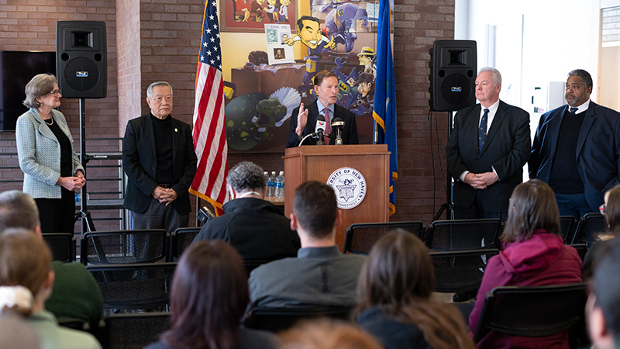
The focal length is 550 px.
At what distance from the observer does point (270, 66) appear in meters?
5.60

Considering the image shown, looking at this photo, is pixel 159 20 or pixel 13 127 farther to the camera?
pixel 13 127

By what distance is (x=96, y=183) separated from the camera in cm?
727

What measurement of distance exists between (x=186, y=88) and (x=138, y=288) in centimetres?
327

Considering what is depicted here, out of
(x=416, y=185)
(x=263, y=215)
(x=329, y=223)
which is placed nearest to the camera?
(x=329, y=223)

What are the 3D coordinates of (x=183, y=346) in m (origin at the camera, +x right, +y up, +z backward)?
(-0.29, -0.40, -1.29)

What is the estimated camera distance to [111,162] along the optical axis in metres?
7.35

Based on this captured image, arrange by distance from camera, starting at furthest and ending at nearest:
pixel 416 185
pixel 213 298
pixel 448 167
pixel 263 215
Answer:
pixel 416 185
pixel 448 167
pixel 263 215
pixel 213 298

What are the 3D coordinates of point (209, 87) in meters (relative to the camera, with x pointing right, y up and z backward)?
(-0.91, 0.79, -5.01)

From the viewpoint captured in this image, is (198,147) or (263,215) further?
(198,147)

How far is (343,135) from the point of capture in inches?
188

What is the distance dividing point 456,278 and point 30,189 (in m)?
3.09

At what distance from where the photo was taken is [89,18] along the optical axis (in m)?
7.23

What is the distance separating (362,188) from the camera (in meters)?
3.86

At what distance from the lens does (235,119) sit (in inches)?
219

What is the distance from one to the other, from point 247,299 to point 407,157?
194 inches

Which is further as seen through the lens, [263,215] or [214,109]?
[214,109]

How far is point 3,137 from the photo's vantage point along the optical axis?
7098 mm

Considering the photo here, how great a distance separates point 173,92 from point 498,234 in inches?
132

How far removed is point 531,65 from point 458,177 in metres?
5.00

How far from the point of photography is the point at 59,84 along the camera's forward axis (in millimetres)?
4688

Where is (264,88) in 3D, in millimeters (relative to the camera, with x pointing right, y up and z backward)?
(-458, 873, -5602)

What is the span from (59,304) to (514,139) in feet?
12.5
